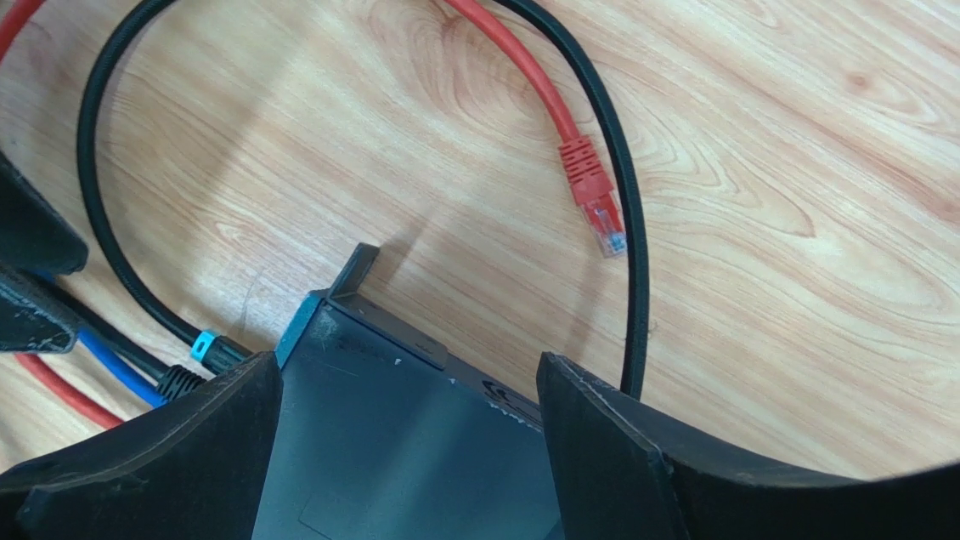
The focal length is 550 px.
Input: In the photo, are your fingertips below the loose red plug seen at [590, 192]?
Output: yes
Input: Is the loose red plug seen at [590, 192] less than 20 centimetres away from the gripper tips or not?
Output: yes
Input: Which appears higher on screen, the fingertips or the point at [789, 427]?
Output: the fingertips
